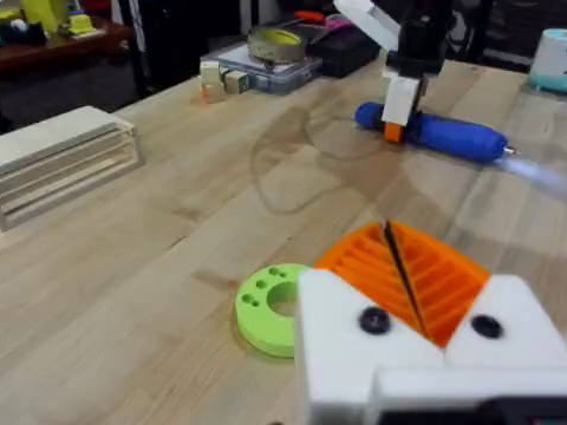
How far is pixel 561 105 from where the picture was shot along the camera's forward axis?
2.330 feet

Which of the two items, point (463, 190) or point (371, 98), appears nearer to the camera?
point (463, 190)

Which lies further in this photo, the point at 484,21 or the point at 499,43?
the point at 499,43

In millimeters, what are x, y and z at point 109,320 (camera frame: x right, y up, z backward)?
(-146, -91, -359)

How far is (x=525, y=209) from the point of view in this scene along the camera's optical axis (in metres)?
0.484

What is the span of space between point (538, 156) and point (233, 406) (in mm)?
514

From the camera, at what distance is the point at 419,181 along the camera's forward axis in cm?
53.1

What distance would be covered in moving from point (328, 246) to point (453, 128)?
0.255 m

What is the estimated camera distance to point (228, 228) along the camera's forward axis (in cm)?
45.7

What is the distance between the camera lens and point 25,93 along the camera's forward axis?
2956 millimetres

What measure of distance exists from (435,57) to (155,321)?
437 millimetres

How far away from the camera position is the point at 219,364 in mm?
326

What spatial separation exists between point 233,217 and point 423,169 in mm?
255

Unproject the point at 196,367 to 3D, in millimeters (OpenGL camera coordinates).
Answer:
(-66, -117, -324)

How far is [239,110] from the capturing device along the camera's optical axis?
70.1 centimetres

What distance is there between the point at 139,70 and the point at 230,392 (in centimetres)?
287.9

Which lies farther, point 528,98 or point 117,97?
point 117,97

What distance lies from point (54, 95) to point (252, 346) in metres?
3.145

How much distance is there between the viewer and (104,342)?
1.122ft

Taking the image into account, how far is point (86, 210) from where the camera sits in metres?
0.483

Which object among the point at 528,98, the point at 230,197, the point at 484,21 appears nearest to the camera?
the point at 230,197

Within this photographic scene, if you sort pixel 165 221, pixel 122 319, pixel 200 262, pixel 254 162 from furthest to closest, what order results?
pixel 254 162 > pixel 165 221 > pixel 200 262 > pixel 122 319

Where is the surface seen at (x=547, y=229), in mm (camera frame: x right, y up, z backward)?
(279, -18, -456)
